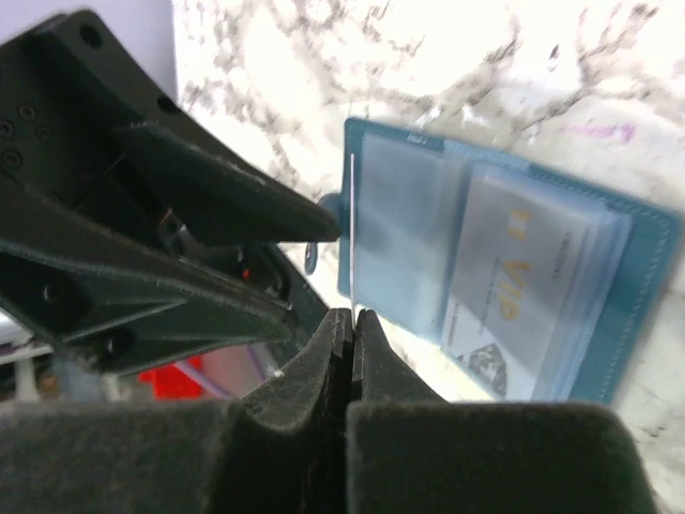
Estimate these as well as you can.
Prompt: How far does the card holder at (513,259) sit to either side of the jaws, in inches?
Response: 2.3 inches right

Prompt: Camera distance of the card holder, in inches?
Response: 7.1 inches

